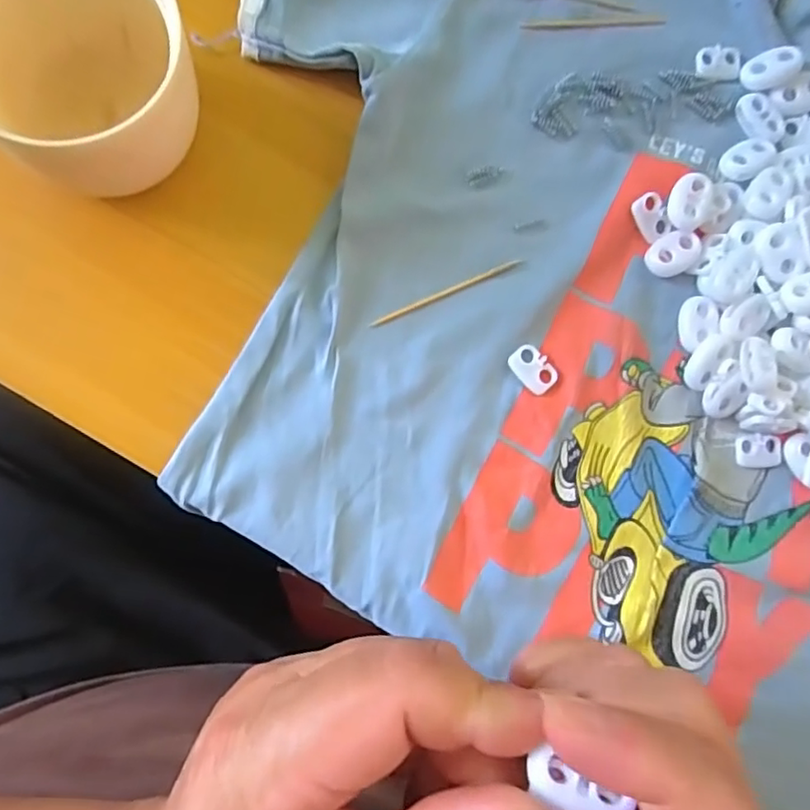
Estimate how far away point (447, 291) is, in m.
0.22
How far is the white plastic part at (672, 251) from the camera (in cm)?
23.3
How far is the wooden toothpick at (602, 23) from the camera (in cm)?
24.0
